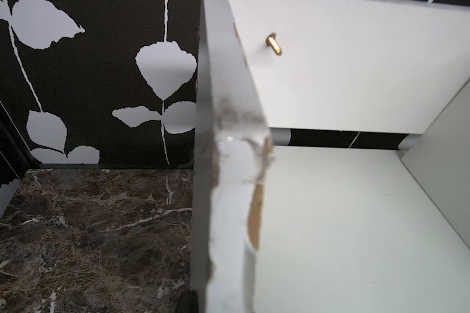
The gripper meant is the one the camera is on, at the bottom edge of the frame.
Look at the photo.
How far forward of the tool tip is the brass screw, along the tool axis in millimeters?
88 millimetres

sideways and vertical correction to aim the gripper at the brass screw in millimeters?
Right by 32 millimetres, then up by 86 millimetres

